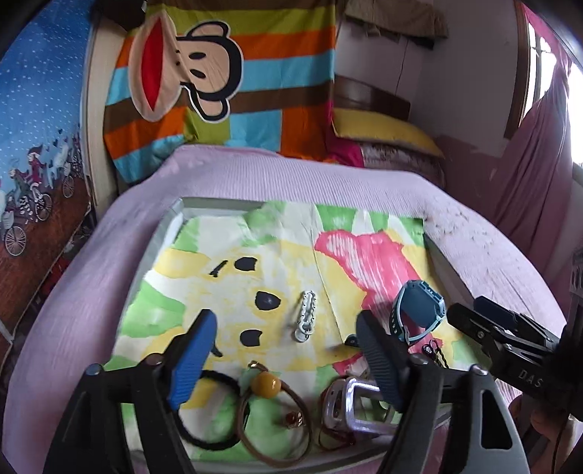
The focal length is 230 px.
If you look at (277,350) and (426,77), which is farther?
(426,77)

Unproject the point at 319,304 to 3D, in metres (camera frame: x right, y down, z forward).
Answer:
(0.026, 0.062, 0.207)

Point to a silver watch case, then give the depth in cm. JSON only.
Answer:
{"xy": [359, 404], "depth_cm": 13.3}

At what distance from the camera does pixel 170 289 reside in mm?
173

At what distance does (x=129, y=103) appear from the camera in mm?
790

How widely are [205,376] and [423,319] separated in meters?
0.190

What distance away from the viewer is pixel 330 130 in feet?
3.549

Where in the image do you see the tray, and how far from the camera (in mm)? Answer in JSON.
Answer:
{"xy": [170, 223], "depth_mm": 213}

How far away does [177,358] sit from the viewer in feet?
0.218

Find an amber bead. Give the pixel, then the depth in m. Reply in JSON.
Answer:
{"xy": [266, 383], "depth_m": 0.117}

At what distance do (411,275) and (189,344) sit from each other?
0.274m

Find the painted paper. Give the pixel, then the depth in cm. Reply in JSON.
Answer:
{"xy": [230, 254], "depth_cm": 22.6}

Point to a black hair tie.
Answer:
(211, 411)

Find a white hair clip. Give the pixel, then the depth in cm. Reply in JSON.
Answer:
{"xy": [305, 316], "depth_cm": 18.8}

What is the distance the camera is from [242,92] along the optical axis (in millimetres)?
1103

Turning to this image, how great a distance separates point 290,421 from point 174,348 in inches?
3.74

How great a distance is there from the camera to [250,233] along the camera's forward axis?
254mm

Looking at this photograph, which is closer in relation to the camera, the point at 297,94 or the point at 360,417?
the point at 360,417

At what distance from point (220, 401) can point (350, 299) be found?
15.4cm

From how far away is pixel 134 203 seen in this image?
0.311 meters

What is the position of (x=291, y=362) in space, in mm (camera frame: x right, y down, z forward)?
(0, 93, 154)

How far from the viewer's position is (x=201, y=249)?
0.222 metres

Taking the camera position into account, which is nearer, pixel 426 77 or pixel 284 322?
pixel 284 322
